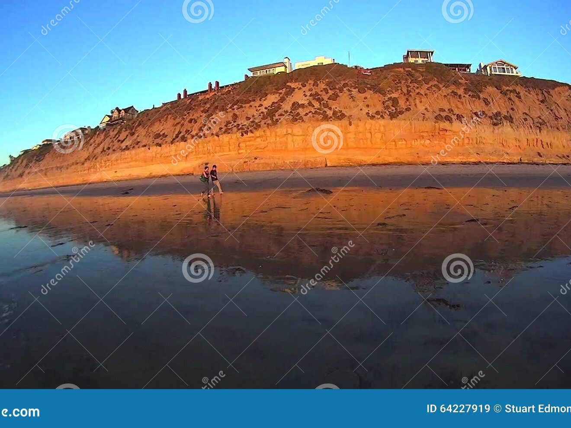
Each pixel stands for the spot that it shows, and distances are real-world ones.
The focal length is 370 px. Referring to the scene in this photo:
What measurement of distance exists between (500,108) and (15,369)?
48.5 metres

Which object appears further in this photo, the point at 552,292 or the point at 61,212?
the point at 61,212

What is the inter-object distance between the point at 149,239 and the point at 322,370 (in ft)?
22.6

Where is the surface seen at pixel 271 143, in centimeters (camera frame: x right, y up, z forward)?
(-153, 746, 3882)

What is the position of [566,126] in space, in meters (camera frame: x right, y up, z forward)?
(30.46, 9.59, 42.14)

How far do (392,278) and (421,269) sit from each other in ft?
2.18

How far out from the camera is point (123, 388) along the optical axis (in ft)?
9.98

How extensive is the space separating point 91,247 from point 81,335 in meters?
5.04

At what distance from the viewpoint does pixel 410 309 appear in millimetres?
4264

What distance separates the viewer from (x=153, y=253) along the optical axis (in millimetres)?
7442

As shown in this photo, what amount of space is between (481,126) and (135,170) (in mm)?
38508

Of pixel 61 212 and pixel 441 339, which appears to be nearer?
pixel 441 339

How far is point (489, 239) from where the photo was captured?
7.54 meters

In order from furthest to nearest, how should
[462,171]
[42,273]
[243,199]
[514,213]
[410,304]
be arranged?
1. [462,171]
2. [243,199]
3. [514,213]
4. [42,273]
5. [410,304]

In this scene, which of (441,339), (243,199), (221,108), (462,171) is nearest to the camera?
(441,339)

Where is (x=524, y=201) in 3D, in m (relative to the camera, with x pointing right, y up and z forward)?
(8.27, 0.43, 13.32)

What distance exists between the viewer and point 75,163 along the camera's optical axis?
55.5 metres

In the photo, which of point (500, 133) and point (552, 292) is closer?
point (552, 292)

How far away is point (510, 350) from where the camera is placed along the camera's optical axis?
133 inches

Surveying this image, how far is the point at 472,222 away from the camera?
30.4 feet

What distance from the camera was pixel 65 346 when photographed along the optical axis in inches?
146

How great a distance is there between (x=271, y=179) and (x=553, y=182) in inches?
664

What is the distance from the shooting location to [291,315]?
4176 millimetres
